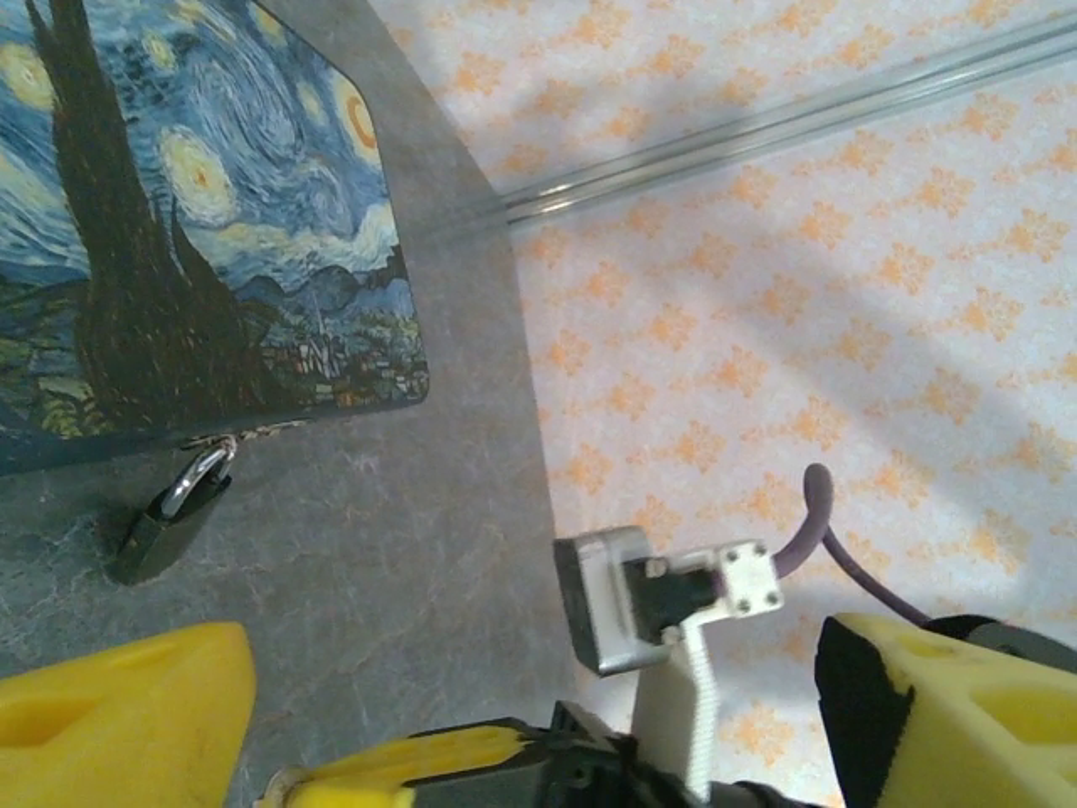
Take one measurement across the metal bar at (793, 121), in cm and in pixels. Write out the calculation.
Physical span ≈ 4.4 cm
Edges: (788, 103), (800, 142)
Span in pixels = sqrt((800 - 788)^2 + (142 - 103)^2) = 41 px
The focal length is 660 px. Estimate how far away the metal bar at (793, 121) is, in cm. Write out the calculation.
Depth = focal length * physical span / span in pixels = 660 * 4.4 / 41 = 70.8 cm
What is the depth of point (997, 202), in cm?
67.6
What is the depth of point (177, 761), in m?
0.075
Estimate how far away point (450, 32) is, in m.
0.588
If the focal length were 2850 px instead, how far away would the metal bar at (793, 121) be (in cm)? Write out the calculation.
Depth = focal length * physical span / span in pixels = 2850 * 4.4 / 41 = 305.9 cm
